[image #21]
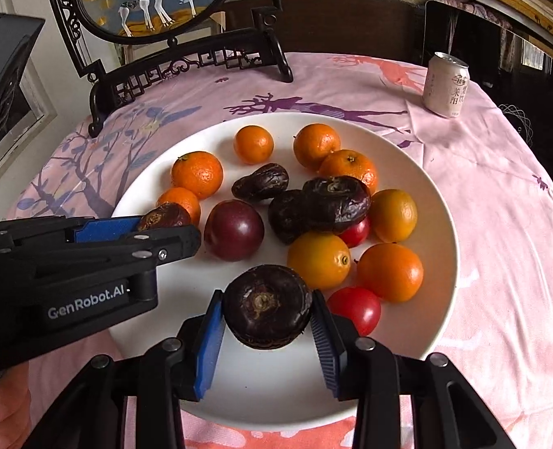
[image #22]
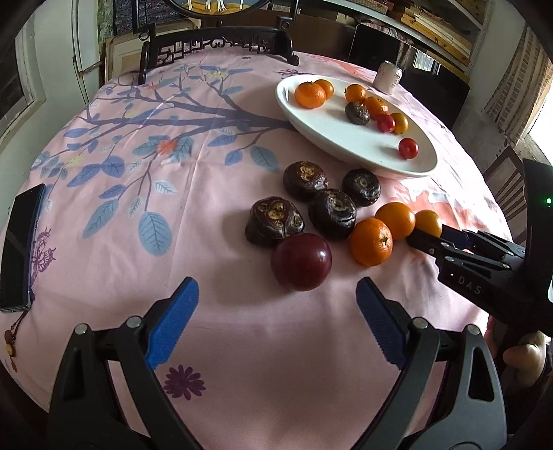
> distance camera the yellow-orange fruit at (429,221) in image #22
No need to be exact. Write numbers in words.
Seventeen centimetres.
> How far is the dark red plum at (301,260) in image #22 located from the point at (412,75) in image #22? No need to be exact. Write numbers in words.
Two hundred sixty-nine centimetres.
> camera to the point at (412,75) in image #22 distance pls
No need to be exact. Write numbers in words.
One hundred sixty centimetres.
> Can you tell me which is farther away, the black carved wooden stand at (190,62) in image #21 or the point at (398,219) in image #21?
The black carved wooden stand at (190,62) in image #21.
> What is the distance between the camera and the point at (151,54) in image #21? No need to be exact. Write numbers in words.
Thirty-five centimetres.
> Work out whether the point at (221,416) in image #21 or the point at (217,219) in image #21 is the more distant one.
The point at (217,219) in image #21.
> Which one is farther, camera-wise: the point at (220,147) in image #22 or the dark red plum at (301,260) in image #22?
The point at (220,147) in image #22.
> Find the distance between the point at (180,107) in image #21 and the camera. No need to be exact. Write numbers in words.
Thirty-five centimetres.
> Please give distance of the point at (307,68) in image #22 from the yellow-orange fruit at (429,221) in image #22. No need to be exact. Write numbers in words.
Forty-seven centimetres.
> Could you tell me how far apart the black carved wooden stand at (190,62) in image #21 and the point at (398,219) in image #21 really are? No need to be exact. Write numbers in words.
Forty-four centimetres.
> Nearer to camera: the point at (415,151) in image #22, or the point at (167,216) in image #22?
The point at (167,216) in image #22.
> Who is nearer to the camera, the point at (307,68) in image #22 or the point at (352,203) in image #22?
The point at (352,203) in image #22.
